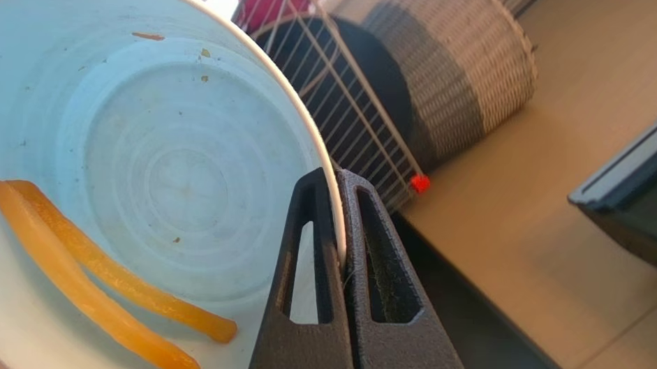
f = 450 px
> Checking: how far is the spot at pixel <63, 310> from the spot at pixel <496, 269>?
A) 45.1 in
B) 107.2 in
C) 69.5 in
D) 29.2 in
D) 29.2 in
> So which is further, the spot at pixel <596, 6> or the spot at pixel <121, 154>?
A) the spot at pixel <121, 154>
B) the spot at pixel <596, 6>
B) the spot at pixel <596, 6>
> How far does the spot at pixel <50, 190> lie from the point of view of this shot?
A) 1.5 in
B) 3.1 in
C) 13.1 in
D) 6.4 in
D) 6.4 in
> Please report the distance between the lens and the spot at pixel <568, 264>.
A) 8.5 in
B) 15.4 in
C) 27.9 in
C) 27.9 in
